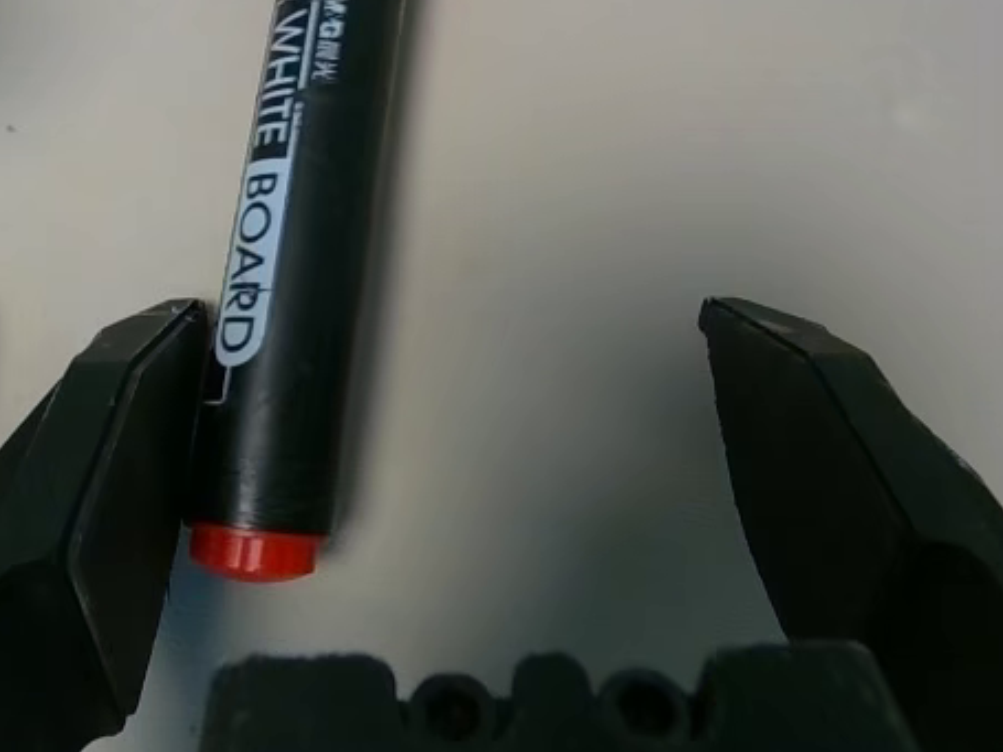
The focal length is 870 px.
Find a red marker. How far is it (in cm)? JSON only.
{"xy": [300, 226], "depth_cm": 10.5}
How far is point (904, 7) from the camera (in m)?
0.132
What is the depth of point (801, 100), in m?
0.127
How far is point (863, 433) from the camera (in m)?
0.085
